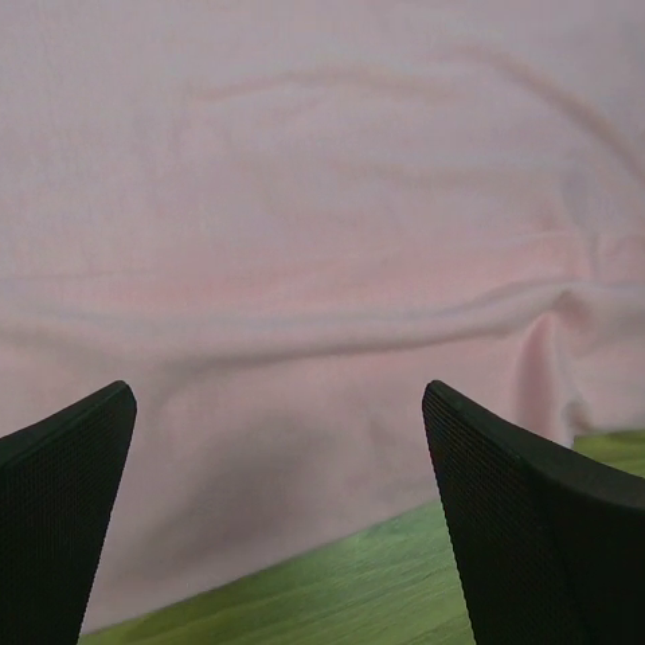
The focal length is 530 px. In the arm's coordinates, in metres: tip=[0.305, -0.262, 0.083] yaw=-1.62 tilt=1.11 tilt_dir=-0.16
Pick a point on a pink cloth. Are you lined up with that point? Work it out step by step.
Pink cloth: at (277, 215)
Where the gripper would land if lowered vertically: (244, 412)
Gap right in the image ≈ 0.013 m
Gap up in the image ≈ 0.088 m
Image right, in the arm's axes = (cos(yaw), sin(yaw)) = (cos(-1.62), sin(-1.62)) = (-0.049, -0.999)
Image up, in the arm's axes = (-sin(yaw), cos(yaw)) = (0.999, -0.049)
Move = gap right × image right + gap up × image up = 0.013 × (-0.049, -0.999) + 0.088 × (0.999, -0.049) = (0.087, -0.017) m
Target = tip + move = (0.305, -0.262) + (0.087, -0.017) = (0.392, -0.279) m
Distance to move = √(0.087² + (-0.017)²) = 0.089 m
Lined up (within 0.02 m)? 0.089 ≥ 0.02, so no
